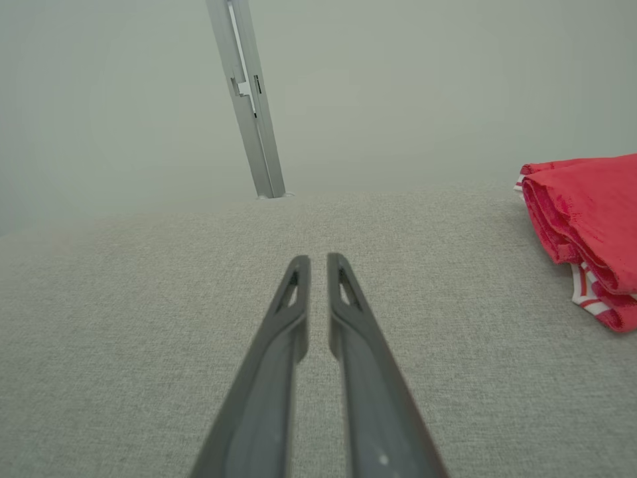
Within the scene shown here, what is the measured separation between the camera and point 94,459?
18.4cm

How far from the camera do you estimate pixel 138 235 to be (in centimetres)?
41.2

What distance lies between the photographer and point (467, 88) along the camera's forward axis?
0.635 metres

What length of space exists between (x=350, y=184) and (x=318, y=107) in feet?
0.606

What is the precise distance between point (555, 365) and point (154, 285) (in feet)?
1.048

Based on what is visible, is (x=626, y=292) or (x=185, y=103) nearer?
(x=626, y=292)

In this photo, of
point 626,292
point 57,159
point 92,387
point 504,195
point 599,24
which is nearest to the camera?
point 626,292

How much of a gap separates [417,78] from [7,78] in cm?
91.3

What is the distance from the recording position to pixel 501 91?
632 mm

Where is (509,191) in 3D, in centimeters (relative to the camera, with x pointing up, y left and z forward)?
(5.5, -22.2, 38.5)

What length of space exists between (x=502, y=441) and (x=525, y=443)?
0.036 ft

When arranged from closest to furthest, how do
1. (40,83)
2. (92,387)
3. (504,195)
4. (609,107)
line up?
(92,387) < (504,195) < (609,107) < (40,83)

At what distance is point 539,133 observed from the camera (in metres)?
0.666

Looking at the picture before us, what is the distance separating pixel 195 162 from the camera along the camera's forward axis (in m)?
0.775

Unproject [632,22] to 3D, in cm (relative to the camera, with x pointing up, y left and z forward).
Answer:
(37.5, -54.3, 55.0)

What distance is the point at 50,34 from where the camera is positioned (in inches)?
25.46

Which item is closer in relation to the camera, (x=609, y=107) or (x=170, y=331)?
(x=170, y=331)

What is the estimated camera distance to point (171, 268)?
329 millimetres

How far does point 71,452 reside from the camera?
189 mm

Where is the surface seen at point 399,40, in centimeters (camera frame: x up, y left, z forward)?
(36.6, -15.0, 60.2)

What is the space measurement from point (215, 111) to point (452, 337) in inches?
26.40

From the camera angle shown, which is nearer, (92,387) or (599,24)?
(92,387)

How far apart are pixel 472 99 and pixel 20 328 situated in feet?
2.513
